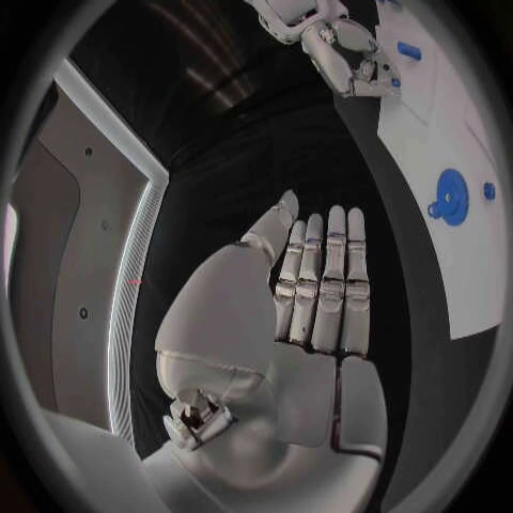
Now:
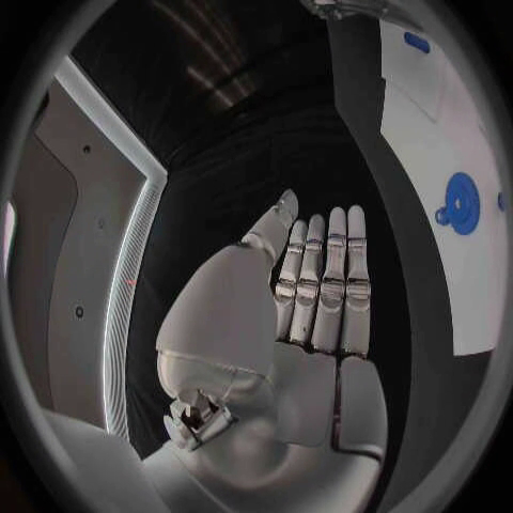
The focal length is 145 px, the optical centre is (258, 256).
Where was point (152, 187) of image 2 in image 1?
[154, 188]
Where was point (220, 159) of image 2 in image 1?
[221, 160]
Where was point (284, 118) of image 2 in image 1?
[284, 118]
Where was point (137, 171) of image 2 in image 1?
[139, 173]
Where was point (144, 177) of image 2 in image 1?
[146, 179]
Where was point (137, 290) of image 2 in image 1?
[140, 291]
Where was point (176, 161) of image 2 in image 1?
[178, 163]
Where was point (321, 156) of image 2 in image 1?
[321, 155]
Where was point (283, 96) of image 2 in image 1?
[283, 97]
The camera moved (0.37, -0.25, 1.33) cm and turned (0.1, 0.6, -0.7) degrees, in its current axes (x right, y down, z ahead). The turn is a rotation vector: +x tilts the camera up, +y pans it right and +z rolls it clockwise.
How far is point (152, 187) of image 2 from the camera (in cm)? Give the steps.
Same point in image 1: (154, 188)
Lens distortion: too large to triangulate
Depth by eye ≈ 133.5 cm
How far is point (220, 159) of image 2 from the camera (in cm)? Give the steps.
Same point in image 1: (221, 160)
Lens distortion: too large to triangulate
Depth by eye ≈ 114.0 cm
